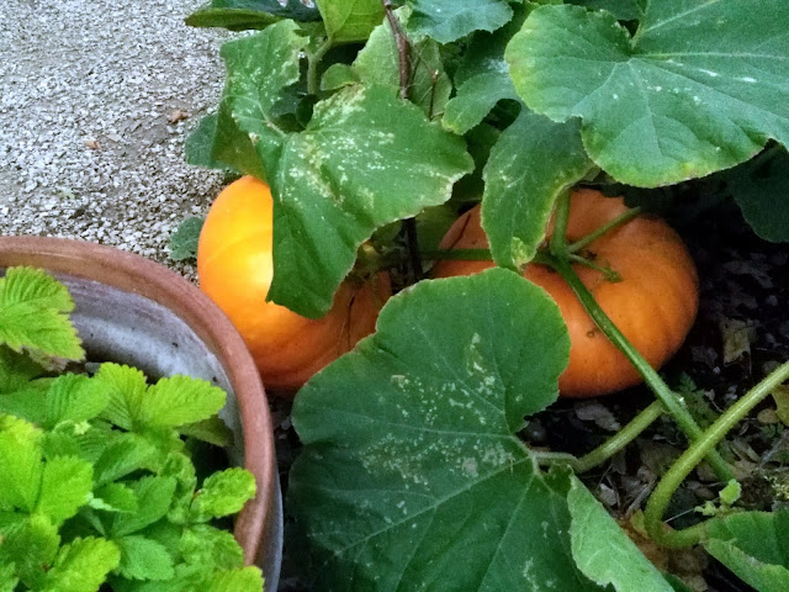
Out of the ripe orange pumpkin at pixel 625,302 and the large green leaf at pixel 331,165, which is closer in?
large green leaf

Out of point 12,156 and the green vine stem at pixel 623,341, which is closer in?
green vine stem at pixel 623,341

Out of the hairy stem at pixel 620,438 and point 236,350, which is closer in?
point 236,350

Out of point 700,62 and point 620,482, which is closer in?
point 700,62

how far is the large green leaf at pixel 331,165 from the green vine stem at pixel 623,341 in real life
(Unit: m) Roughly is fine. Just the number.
0.32

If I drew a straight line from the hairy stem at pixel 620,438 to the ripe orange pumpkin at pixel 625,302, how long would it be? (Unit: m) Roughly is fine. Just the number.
0.17

